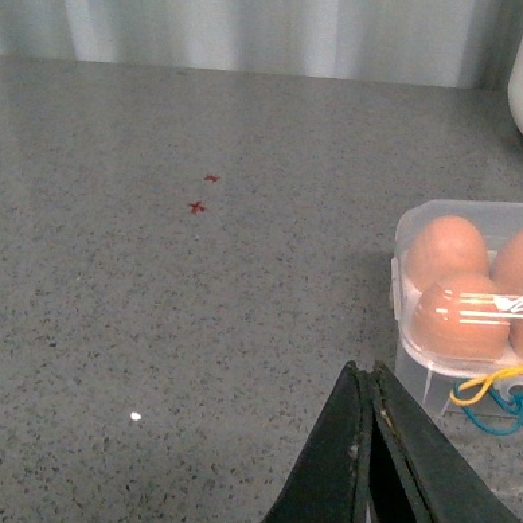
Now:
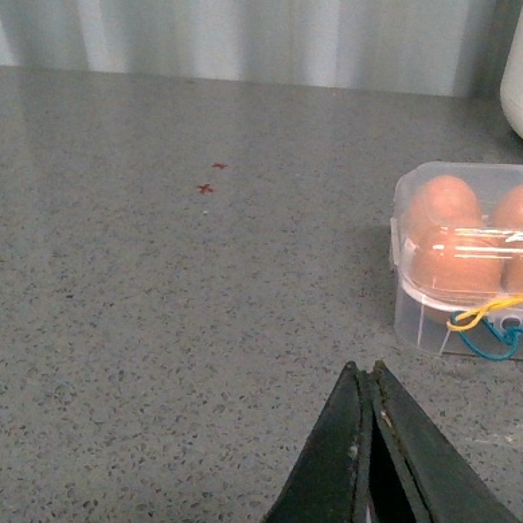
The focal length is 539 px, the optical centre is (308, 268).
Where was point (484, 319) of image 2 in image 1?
[490, 389]
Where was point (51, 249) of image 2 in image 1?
[34, 285]
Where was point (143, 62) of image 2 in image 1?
[133, 51]
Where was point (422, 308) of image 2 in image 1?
[425, 372]
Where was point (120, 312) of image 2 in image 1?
[105, 365]
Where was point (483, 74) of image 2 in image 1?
[489, 65]
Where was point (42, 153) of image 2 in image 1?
[25, 165]
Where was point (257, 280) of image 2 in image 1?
[250, 322]
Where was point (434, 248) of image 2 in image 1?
[438, 311]
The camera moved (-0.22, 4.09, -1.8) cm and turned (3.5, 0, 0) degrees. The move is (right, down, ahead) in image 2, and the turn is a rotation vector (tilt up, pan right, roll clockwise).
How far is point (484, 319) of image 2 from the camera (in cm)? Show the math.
Same point in image 1: (490, 389)
Lens distortion: small
With the camera's turn undone = (490, 389) rotated by (-3.5, 0, 0) degrees = (493, 424)
Parallax in y = 424 - 319 = 105 px
Pixels from centre = 424 - 268 = 156 px
Depth = (focal length * move down - pixels from centre * move ahead) / parallax = (539 * 4.09 - 156 * (-1.8)) / 105 = (2204.51 - (-280.8)) / 105 = 2485.31 / 105 = 23.7 cm
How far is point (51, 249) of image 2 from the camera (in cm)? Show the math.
Same point in image 1: (34, 285)
Lens distortion: small
With the camera's turn undone = (34, 285) rotated by (-3.5, 0, 0) degrees = (33, 318)
Parallax in y = 318 - 249 = 69 px
Pixels from centre = 318 - 268 = 50 px
Depth = (focal length * move down - pixels from centre * move ahead) / parallax = (539 * 4.09 - 50 * (-1.8)) / 69 = (2204.51 - (-90)) / 69 = 2294.51 / 69 = 33.3 cm
